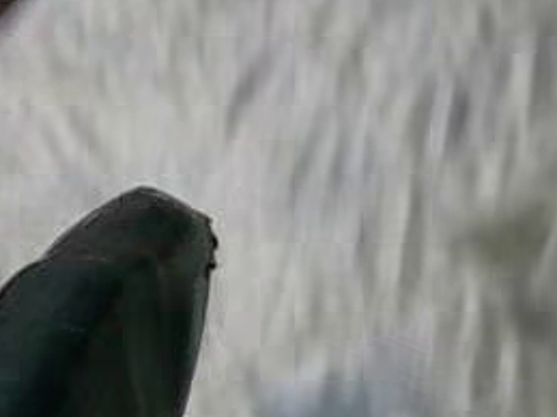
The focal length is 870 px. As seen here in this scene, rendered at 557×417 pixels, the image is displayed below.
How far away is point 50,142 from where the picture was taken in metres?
0.655

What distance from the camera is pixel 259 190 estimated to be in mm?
594

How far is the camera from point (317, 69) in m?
0.702

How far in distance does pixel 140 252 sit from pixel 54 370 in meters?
0.020

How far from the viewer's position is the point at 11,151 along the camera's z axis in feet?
2.142

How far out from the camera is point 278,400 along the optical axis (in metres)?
0.459

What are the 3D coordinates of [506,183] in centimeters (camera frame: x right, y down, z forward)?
(15.4, -1.6, 57.4)

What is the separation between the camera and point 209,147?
0.634m

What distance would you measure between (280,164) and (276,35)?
17.8 cm

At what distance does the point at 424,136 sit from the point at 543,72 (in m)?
0.132

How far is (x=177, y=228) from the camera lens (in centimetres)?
9.6

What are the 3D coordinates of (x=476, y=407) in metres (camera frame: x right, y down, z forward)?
(0.102, 0.104, 0.442)

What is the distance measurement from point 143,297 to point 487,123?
57.7cm

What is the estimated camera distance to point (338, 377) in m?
0.467

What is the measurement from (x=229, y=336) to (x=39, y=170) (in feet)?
0.700

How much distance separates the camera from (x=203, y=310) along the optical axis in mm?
106

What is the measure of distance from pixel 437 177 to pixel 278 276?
0.447ft

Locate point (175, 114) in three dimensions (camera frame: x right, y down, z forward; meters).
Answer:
(-0.074, -0.069, 0.670)
